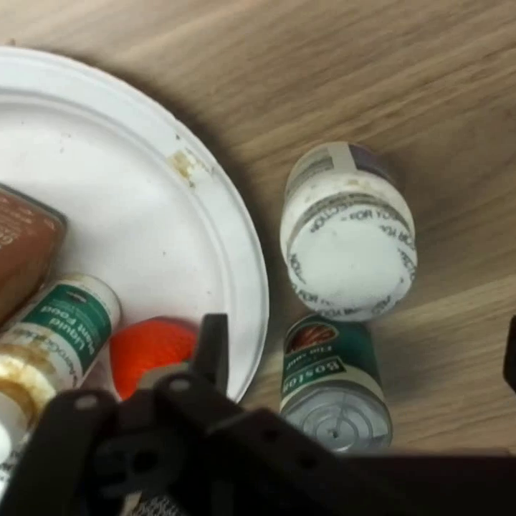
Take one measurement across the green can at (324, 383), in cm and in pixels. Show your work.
Actual size ≈ 4.1 cm
Edges: (282, 383), (380, 383)
Apparent size = 380 − 282 = 98 px
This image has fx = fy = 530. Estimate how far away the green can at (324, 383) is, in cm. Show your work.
Depth = focal length × actual size / apparent size = 530 × 4.1 / 98 = 22.2 cm
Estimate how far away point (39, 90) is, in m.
0.208
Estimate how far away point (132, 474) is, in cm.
11.3
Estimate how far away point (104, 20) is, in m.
0.216
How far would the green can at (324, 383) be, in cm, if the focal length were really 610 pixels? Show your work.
Depth = focal length × actual size / apparent size = 610 × 4.1 / 98 = 25.5 cm
